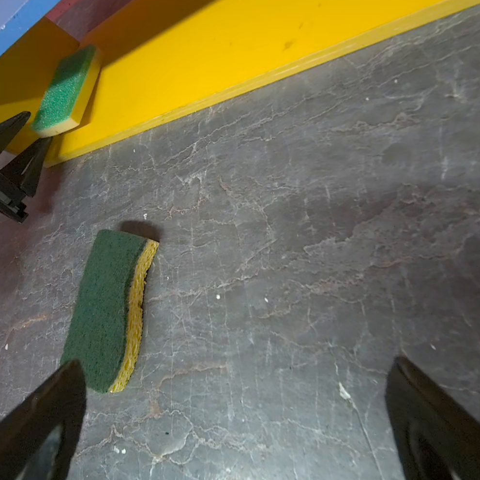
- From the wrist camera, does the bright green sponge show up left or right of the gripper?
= left
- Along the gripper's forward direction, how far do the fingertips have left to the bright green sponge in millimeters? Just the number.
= 365
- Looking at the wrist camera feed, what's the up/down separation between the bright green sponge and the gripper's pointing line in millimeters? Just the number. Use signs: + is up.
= 15
